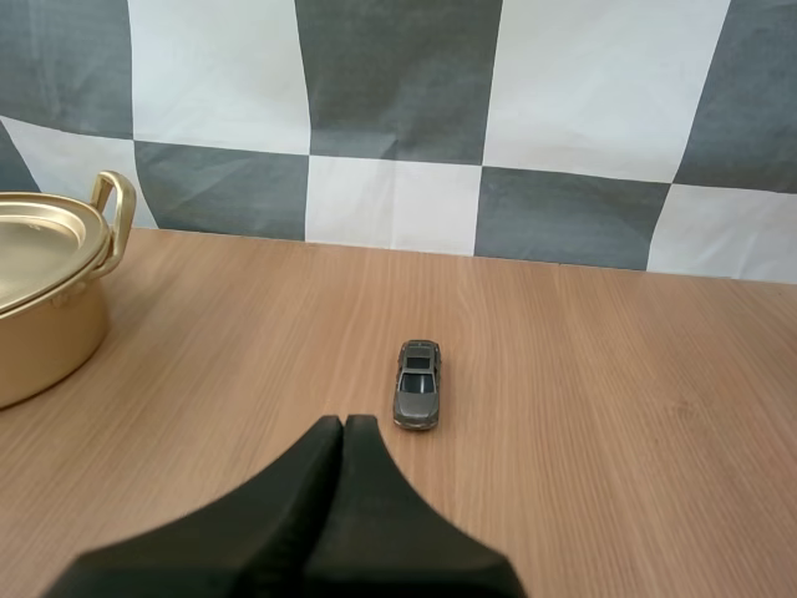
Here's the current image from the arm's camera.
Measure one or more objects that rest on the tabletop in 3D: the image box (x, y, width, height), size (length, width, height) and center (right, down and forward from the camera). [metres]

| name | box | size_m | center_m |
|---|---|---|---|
| gray toy car | [394, 340, 48, 90] | [0.057, 0.025, 0.023] | [0.012, 0.052, 0.287] |

